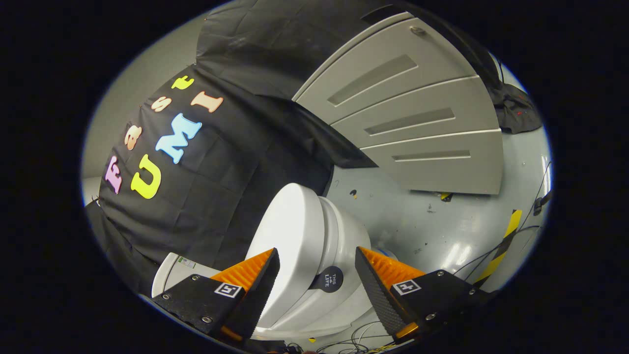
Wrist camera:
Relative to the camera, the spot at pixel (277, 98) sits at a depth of 90.7cm.
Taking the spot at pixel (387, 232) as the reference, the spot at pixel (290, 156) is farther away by 56.6cm.
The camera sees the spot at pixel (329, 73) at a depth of 19.7cm.
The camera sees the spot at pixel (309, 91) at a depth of 26.1cm.
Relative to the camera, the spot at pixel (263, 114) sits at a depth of 101.5cm.
